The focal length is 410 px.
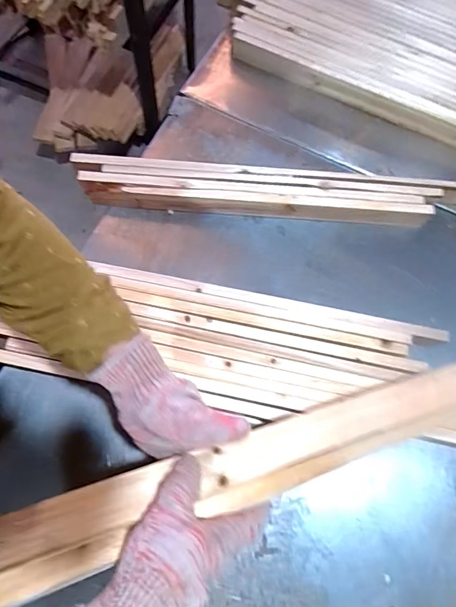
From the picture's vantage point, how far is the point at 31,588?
12.03 inches

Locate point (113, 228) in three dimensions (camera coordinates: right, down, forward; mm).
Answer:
(-169, -112, 600)

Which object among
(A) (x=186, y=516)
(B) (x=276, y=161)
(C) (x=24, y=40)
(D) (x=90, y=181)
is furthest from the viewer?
(C) (x=24, y=40)

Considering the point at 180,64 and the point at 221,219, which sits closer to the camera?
the point at 221,219

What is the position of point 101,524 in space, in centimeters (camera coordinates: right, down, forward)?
(-10.1, 17.6, 32.3)

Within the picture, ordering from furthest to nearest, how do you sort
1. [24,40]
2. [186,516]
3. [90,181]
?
1. [24,40]
2. [90,181]
3. [186,516]

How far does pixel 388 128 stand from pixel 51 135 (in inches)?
44.37

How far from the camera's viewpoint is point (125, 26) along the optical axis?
1.010 meters

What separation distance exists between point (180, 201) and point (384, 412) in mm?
386

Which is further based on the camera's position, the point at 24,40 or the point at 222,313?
the point at 24,40

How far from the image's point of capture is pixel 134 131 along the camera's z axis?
1.357 m

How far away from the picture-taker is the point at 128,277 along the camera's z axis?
0.529 m

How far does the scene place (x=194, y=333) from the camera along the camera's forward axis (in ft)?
1.681

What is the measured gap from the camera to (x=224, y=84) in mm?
698

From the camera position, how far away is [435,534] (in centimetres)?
49.0

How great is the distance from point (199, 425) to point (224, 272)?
11.29 inches

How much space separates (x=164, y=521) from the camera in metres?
0.302

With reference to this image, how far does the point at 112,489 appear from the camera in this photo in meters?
0.337

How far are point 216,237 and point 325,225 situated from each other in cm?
16.2

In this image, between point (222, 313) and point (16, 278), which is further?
point (222, 313)

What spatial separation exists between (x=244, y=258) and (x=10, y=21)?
1.648 metres

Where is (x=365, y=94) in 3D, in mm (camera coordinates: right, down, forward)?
(228, -347, 673)

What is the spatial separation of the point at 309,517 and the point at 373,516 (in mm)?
79
